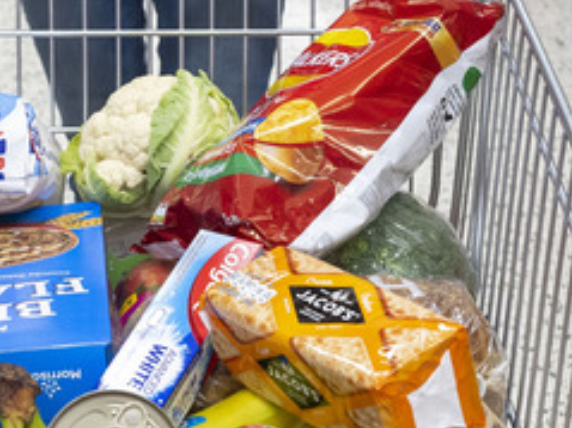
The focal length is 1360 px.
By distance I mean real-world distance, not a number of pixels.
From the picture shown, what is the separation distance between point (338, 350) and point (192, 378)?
0.55ft

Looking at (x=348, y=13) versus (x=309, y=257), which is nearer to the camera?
(x=309, y=257)

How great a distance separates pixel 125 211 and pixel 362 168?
34 cm

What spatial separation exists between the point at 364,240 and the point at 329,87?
0.15 metres

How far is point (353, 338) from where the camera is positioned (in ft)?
3.37

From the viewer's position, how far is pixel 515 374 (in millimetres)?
1414

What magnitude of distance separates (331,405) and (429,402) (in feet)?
0.25

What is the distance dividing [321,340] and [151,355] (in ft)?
0.55

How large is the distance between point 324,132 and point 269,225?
111 mm

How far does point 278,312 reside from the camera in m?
1.06

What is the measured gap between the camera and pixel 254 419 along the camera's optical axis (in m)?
1.11

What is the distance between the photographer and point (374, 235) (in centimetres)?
133

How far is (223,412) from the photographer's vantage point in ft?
3.68

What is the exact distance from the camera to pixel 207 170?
1303mm

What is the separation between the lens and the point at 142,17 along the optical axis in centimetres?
181

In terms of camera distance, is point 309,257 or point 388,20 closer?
point 309,257

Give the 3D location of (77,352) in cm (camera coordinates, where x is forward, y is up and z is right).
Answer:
(112, -11, -17)

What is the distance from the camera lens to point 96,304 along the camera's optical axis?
3.88 ft

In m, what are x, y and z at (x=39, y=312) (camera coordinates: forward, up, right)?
(1.16, -0.08, -0.21)

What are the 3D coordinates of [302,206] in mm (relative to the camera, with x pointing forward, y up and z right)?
(1245, 7, 15)
